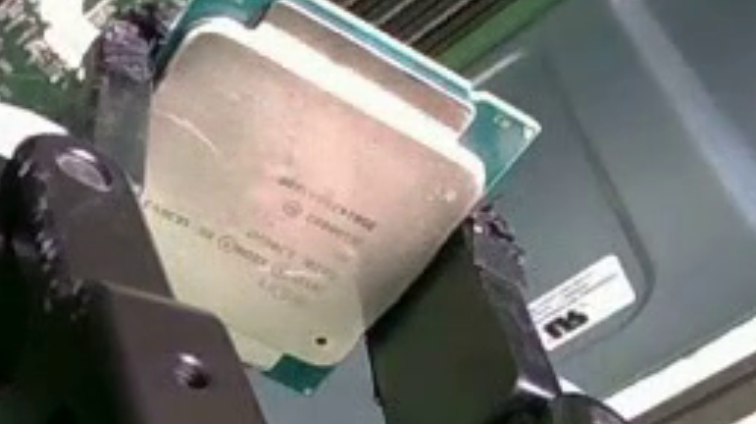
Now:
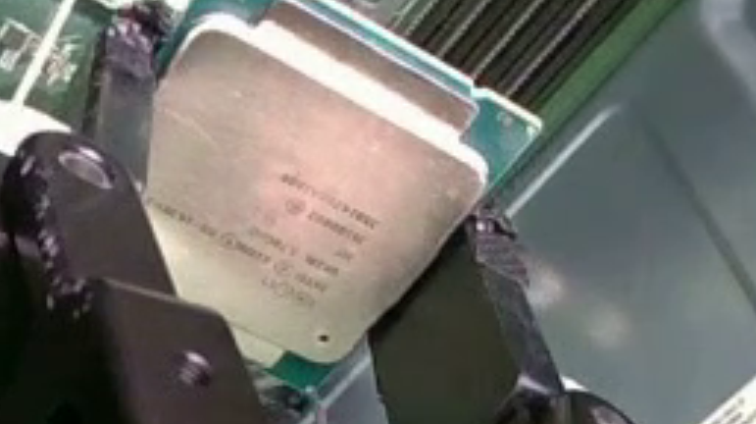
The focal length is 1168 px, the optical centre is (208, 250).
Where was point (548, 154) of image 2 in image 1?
hidden
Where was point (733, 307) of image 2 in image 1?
[595, 208]
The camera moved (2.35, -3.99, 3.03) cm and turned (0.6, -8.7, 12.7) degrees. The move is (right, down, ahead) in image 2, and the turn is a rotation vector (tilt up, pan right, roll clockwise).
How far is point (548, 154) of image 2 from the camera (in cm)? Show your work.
Match in image 1: hidden, so can't triangulate
Depth by eye ≈ 28.7 cm
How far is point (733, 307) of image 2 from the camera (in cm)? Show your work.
Match in image 1: (595, 208)
Lens distortion: small
With the camera's turn undone = (595, 208) rotated by (-0.6, 8.7, -12.7) degrees = (783, 108)
Shift in y = 108 − 307 = -199 px
Pixels from centre = 108 − 250 = -142 px
Depth = (focal length × move down − pixels from centre × move ahead) ÷ shift = (1168 × (-3.99) − (-142) × 3.03) ÷ (-199) = (-4660.32 − (-430.26)) ÷ (-199) = -4230.06 ÷ (-199) = 21.3 cm
